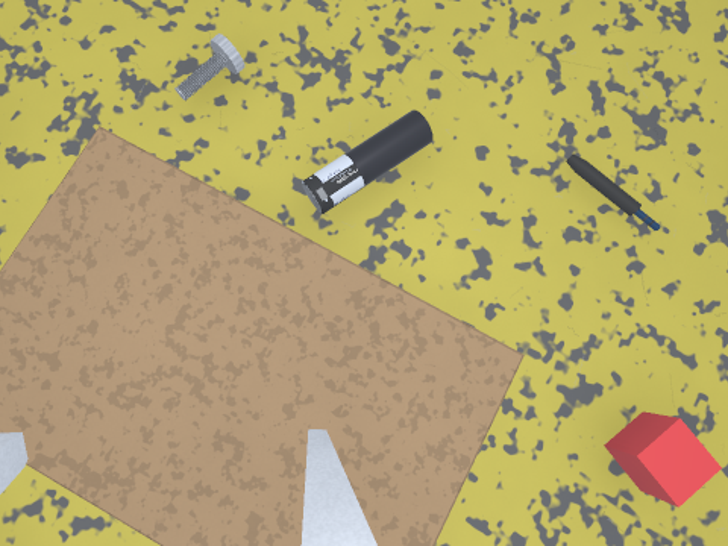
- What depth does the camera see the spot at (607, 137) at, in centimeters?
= 25.4
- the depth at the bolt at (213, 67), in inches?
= 9.3
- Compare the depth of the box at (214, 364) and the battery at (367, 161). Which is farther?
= battery
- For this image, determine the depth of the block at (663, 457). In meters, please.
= 0.204
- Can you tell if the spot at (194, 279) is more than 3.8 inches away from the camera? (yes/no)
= Yes
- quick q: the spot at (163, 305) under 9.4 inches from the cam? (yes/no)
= Yes
